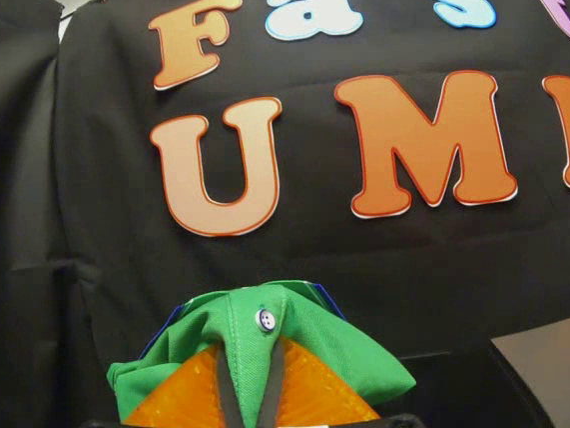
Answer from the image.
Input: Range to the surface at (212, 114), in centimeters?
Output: It's roughly 73.7 cm from the lens.
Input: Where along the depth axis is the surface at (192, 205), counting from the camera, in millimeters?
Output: 761 mm.
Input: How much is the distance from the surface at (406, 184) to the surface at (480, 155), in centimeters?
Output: About 18.8 cm, straight-line.
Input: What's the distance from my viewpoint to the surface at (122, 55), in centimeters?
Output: 80.0 cm from the camera.
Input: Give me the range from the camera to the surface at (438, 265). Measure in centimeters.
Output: About 64.2 cm from the camera.
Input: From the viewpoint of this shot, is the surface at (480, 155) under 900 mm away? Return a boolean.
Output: true
